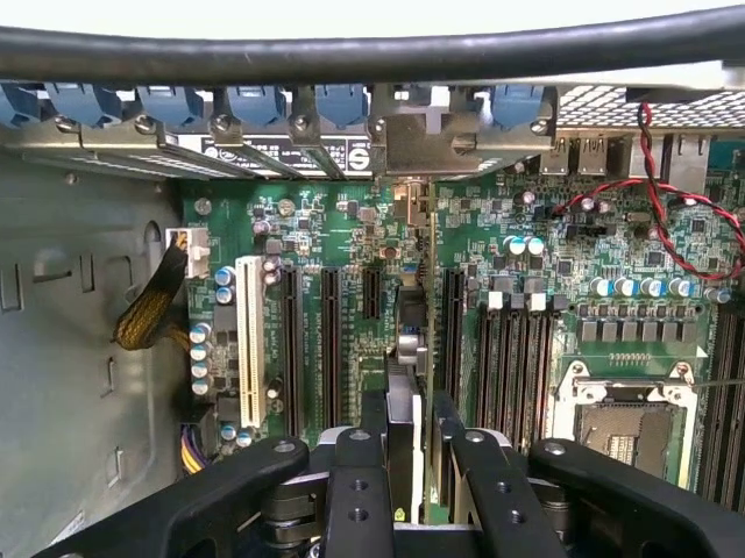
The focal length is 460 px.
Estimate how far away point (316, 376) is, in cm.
24.0
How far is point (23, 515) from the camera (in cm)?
13.7
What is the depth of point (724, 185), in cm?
22.7
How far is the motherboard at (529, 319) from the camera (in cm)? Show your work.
Physical size ≈ 27.6 cm
Endpoints: (188, 296), (716, 333)
Apparent size = √((716 - 188)² + (333 - 296)²) = 529 px
Depth = focal length × physical size / apparent size = 460 × 27.6 / 529 = 24.0 cm
